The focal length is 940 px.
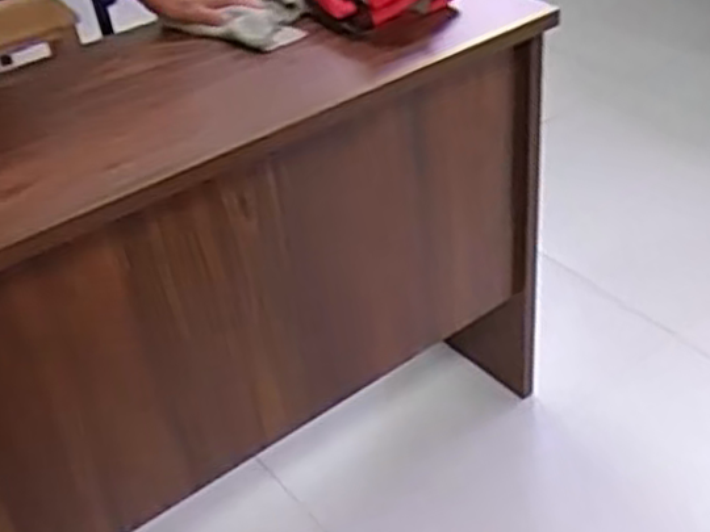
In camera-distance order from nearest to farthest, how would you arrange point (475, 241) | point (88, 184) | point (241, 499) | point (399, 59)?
point (88, 184) < point (399, 59) < point (475, 241) < point (241, 499)

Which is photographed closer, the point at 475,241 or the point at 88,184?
the point at 88,184

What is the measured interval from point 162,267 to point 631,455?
996mm

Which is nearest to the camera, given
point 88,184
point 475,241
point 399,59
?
point 88,184

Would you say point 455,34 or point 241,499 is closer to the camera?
point 455,34

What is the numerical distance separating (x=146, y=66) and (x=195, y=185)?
247 millimetres

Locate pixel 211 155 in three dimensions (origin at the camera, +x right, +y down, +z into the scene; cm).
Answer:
(-15.4, -11.9, 103.2)

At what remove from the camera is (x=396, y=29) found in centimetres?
121.5

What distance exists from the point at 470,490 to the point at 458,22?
854 millimetres

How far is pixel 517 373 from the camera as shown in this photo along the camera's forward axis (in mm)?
1670

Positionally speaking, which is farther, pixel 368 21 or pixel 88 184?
pixel 368 21

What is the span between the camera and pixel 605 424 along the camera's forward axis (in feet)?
5.628

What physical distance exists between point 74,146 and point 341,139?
0.299 metres

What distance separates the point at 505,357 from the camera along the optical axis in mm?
1661

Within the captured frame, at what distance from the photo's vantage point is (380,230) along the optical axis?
1256mm

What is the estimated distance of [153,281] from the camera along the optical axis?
44.42 inches

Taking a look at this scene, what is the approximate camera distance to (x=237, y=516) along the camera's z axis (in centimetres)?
151.3

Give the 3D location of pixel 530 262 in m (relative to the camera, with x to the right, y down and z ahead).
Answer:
(0.272, -0.006, 1.435)

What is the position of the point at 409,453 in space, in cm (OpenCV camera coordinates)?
(9.8, 33.0, 164.7)

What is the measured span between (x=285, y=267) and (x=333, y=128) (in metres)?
0.201

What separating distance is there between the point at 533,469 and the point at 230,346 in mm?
685

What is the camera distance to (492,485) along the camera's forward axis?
5.499 feet

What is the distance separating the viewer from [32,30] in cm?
217.0
